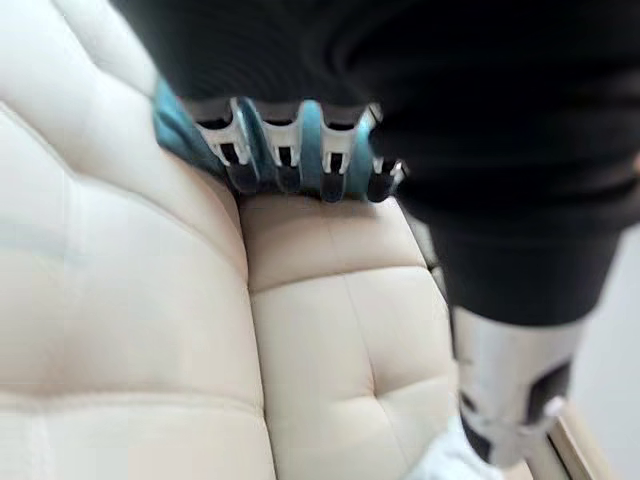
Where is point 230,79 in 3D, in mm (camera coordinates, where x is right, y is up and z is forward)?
(-26, 45, 79)

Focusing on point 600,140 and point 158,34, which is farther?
point 158,34

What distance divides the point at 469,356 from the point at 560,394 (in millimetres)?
29

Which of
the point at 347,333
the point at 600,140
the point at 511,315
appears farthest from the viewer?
the point at 347,333

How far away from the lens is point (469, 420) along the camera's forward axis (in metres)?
0.087

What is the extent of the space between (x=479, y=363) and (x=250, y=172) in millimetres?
145

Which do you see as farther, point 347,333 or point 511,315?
point 347,333

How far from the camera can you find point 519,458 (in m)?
0.091

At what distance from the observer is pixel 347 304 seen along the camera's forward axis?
2.008ft

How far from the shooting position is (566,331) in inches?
2.69

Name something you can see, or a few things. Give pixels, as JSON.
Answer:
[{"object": "teal cushion", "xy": [181, 124]}]

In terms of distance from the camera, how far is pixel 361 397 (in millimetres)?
521

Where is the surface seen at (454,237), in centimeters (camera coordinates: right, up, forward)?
(2.5, 0.2, 6.0)

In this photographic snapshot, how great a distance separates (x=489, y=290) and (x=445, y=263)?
1.0 centimetres

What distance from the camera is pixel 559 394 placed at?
0.261 feet

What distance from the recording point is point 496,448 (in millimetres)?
87

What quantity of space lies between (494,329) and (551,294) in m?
0.014

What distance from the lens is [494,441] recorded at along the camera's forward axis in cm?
8.6
